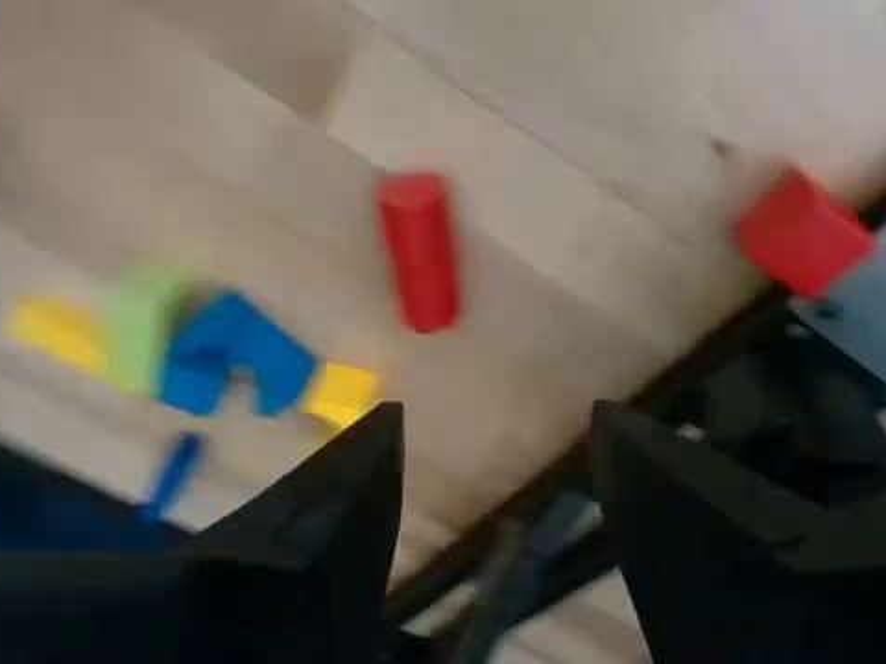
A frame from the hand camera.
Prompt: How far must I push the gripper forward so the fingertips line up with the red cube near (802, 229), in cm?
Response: 10.9 cm forward.

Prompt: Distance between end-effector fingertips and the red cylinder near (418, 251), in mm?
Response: The gap is 138 mm.

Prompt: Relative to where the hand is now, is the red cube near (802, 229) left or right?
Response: Right, no doubt.

